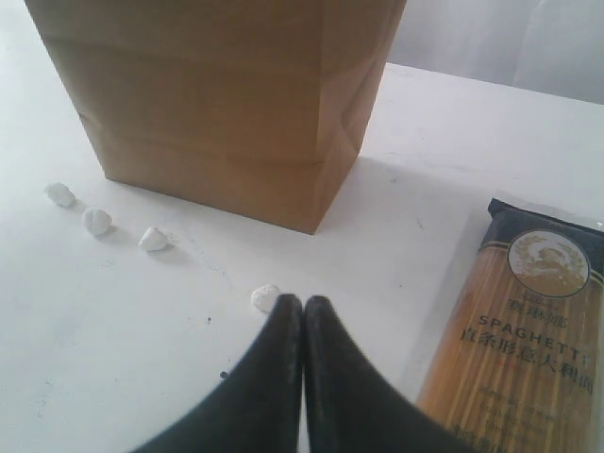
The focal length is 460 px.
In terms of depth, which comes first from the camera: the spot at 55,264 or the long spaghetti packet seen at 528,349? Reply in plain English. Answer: The long spaghetti packet seen at 528,349 is closer.
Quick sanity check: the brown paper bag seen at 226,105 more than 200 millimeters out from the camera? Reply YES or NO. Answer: YES.
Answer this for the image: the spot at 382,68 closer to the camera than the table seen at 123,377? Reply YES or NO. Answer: NO.
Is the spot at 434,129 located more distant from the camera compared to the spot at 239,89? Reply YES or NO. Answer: YES.
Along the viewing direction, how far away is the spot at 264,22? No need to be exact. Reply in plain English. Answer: That's 282 millimeters.
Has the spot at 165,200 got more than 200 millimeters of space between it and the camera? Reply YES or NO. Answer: YES.
